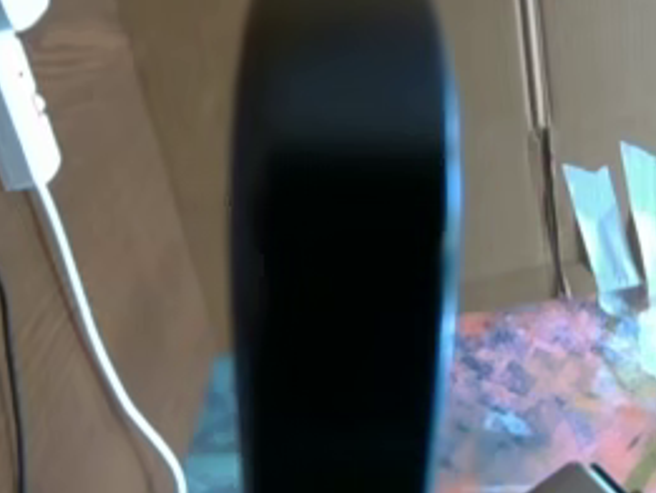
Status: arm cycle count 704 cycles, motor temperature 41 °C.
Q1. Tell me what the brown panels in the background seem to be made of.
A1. Cardboard

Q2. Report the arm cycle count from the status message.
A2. The arm cycle count is 704 cycles.

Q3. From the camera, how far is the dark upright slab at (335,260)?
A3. 48 millimetres

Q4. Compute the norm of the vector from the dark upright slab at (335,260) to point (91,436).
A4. 609 millimetres

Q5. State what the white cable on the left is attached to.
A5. The white cable is attached to the white device at the upper left, which looks like a power strip.

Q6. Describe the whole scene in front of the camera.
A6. A large, blurry black object with a rounded top stands upright in the middle, blocking much of the view. Behind it are brown panels, with a white device and its cable on the left. At the lower right is a surface mottled in pink, blue and purple, with pale strips above it.

